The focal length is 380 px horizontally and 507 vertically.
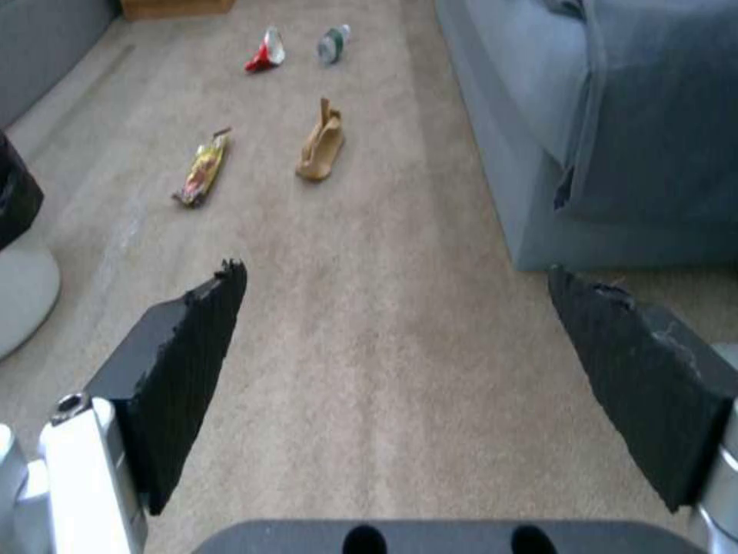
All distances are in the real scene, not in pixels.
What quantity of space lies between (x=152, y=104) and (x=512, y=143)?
0.977 m

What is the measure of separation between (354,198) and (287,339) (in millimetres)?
280

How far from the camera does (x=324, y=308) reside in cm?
59.5

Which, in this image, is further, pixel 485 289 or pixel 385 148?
pixel 385 148

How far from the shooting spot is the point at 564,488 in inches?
16.74

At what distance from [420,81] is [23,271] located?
0.906 meters

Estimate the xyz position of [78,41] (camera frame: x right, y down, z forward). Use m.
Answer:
(-0.985, -0.604, 1.258)

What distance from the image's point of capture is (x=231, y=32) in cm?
133.4

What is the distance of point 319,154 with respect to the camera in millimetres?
791

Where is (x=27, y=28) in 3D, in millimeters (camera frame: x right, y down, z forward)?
(-983, -542, 1074)

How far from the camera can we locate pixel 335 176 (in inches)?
31.38

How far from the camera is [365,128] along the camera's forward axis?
2.955 ft

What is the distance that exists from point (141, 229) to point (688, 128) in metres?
0.862

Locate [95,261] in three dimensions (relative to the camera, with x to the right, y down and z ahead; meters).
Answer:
(-0.509, -0.025, 0.690)

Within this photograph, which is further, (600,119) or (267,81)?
(267,81)

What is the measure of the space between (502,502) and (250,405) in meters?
0.328

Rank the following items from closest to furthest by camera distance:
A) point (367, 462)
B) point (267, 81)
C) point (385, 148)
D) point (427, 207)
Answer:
point (367, 462), point (427, 207), point (385, 148), point (267, 81)

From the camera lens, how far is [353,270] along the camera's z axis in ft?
2.098

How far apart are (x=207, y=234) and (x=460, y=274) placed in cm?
47.4

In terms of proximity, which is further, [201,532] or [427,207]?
[427,207]

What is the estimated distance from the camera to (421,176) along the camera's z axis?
30.64 inches

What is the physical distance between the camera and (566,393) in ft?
1.606

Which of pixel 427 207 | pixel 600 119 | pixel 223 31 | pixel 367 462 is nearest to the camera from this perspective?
pixel 600 119
